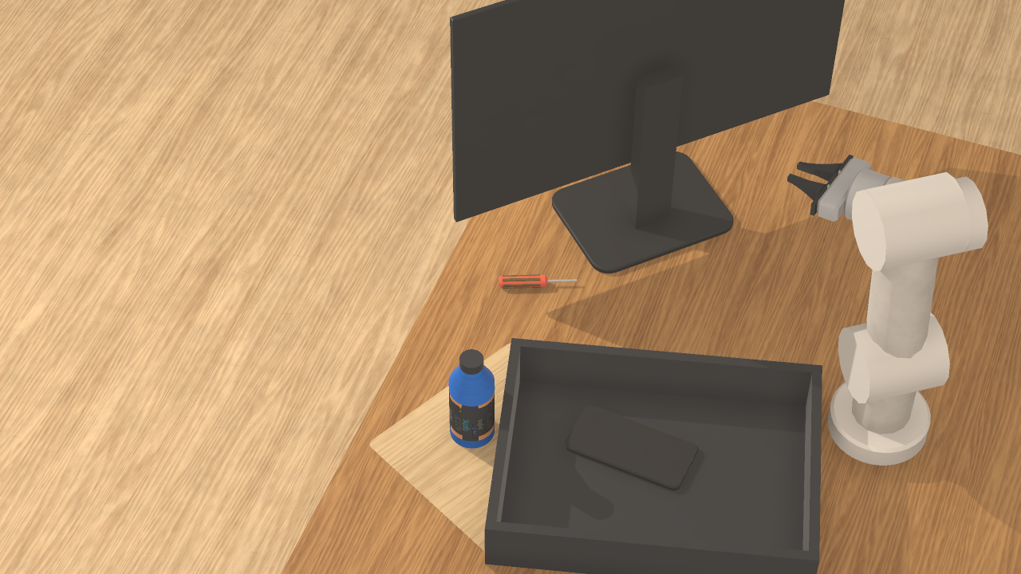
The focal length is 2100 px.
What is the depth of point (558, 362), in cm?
272.6
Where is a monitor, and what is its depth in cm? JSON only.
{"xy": [623, 107], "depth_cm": 278.0}
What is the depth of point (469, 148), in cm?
270.3
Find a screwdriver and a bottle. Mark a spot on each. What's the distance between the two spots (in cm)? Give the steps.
Screwdriver: at (526, 281), depth ~ 286.4 cm
Bottle: at (471, 401), depth ~ 262.1 cm
Difference in the image plane ~ 16.5 cm
Depth difference = 286.4 - 262.1 = 24.3 cm
Distance = sqrt(difference in the image plane**2 + depth difference**2) = sqrt(16.5**2 + 24.3**2) = 29.4 cm
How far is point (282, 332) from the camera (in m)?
3.845
